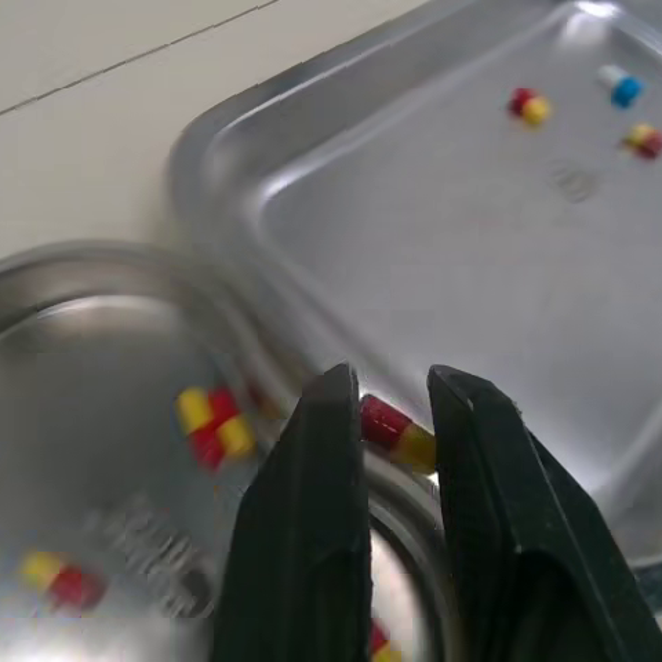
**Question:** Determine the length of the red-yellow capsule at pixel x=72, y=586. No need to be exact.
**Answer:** approximately 2 centimetres

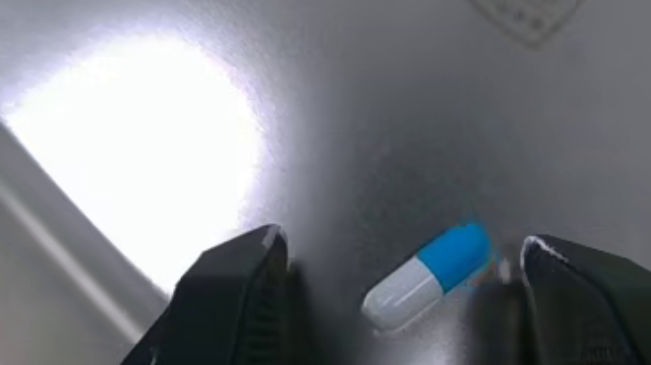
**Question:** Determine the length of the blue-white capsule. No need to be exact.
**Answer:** approximately 2 centimetres

